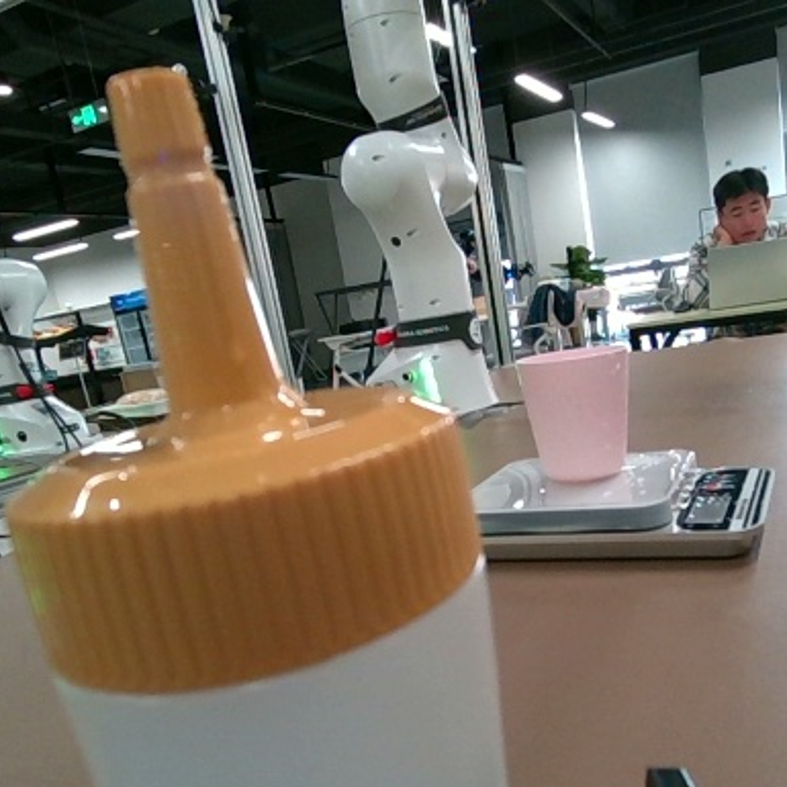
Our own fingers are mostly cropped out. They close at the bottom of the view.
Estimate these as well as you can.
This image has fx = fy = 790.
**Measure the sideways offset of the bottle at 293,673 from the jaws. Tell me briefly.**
Roughly 0.007 m left.

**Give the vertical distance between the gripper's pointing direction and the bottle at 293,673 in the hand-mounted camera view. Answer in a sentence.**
Move 0.052 m up.

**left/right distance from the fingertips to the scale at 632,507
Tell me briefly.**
0.109 m right, more or less.

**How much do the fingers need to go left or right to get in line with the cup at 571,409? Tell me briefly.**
Probably 0.079 m right.

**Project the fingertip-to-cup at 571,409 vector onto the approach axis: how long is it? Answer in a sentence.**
That'd be 0.357 m.

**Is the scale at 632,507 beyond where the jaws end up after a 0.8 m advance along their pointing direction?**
No

